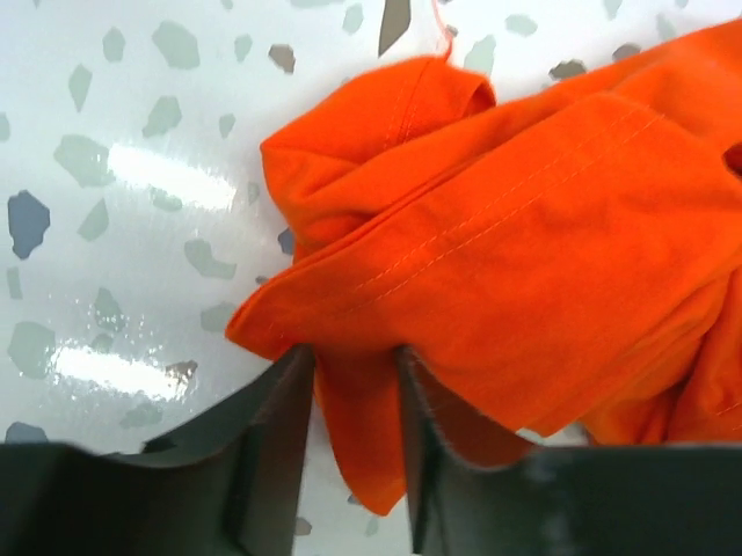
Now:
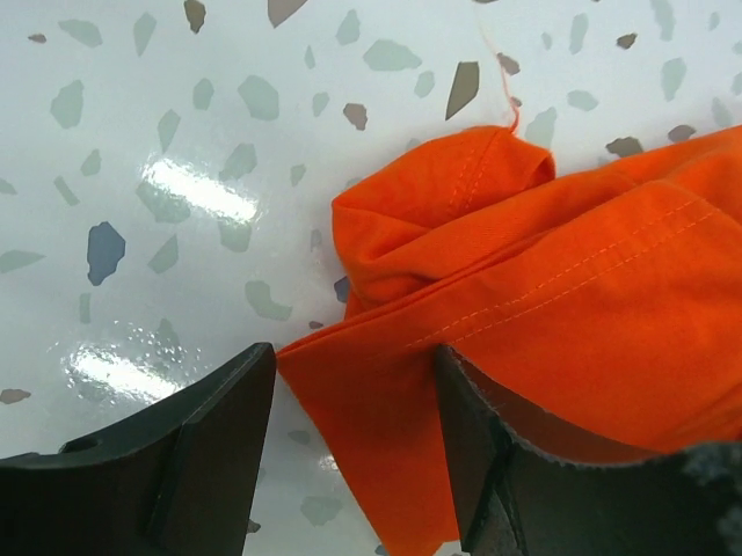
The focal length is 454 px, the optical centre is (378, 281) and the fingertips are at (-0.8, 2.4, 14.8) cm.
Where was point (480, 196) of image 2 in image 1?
[416, 128]
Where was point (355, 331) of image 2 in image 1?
[300, 277]
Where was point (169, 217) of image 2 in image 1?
[94, 180]
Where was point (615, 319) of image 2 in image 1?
[565, 238]
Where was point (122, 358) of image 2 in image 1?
[61, 332]
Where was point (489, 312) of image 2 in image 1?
[438, 240]
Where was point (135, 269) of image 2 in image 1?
[63, 238]
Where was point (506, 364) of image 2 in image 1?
[461, 296]
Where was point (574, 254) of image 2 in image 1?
[517, 172]
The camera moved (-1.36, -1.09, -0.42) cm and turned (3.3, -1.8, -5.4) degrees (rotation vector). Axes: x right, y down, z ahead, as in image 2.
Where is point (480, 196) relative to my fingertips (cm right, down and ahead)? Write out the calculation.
Match in image 1: (416, 128)
Lens distortion: small
With the camera's turn undone = (416, 128) rotated by (-3.3, 1.8, 5.4) degrees = (442, 161)
Parallax in x = 442 - 480 = -38 px
Pixels from centre = 442 - 378 = 64 px
Depth = (focal length * move right - pixels from centre * move ahead) / parallax = (454 * (-1.36) - 64 * (-0.42)) / (-38) = (-617.44 - (-26.88)) / (-38) = -590.56 / (-38) = 15.5 cm
Right of the camera = (x - centre x) * depth / focal length = (480 - 378) * 15.5 / 454 = 3.5 cm
Down from the camera = (y - centre y) * depth / focal length = (196 - 281) * 15.5 / 454 = -2.9 cm
Offset = (right, down, depth) - fingertips = (3.5, -2.9, 15.5) - (-0.8, 2.4, 14.8) = (4.3, -5.3, 0.7) cm
Between the fingers? no
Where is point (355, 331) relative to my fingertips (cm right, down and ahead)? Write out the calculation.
Match in image 1: (300, 277)
Lens distortion: small
With the camera's turn undone = (300, 277) rotated by (-3.3, 1.8, 5.4) degrees = (314, 296)
Parallax in x = 314 - 355 = -41 px
Pixels from centre = 314 - 378 = -64 px
Depth = (focal length * move right - pixels from centre * move ahead) / parallax = (454 * (-1.36) - (-64) * (-0.42)) / (-41) = (-617.44 - 26.88) / (-41) = -644.32 / (-41) = 15.7 cm
Right of the camera = (x - centre x) * depth / focal length = (355 - 378) * 15.7 / 454 = -0.8 cm
Down from the camera = (y - centre y) * depth / focal length = (331 - 281) * 15.7 / 454 = 1.7 cm
Offset = (right, down, depth) - fingertips = (-0.8, 1.7, 15.7) - (-0.8, 2.4, 14.8) = (0.0, -0.7, 0.9) cm
Between the fingers? maybe
